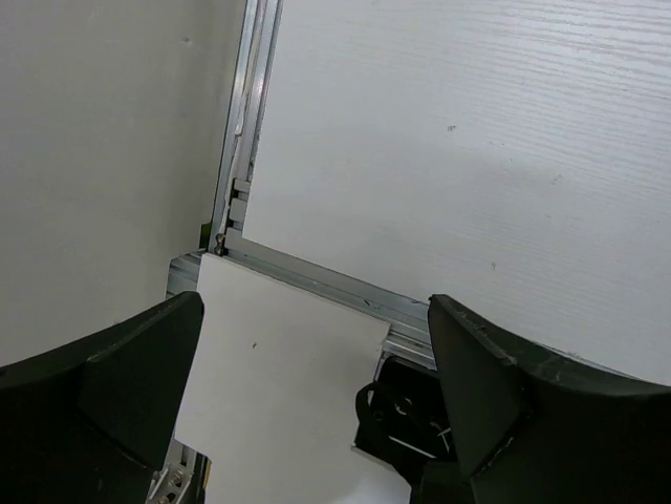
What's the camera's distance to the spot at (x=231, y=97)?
15.8 inches.
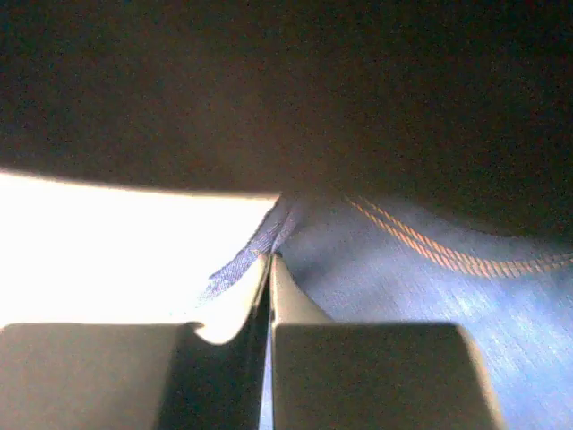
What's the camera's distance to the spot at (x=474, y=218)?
6.1 inches.
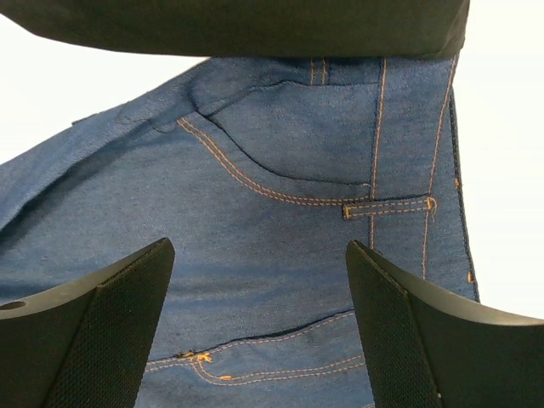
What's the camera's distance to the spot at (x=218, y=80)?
8.4 inches.
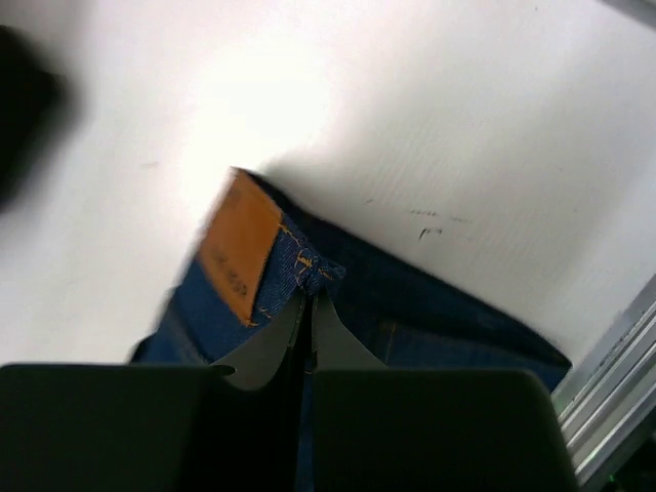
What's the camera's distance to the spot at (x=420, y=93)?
9.0 inches.
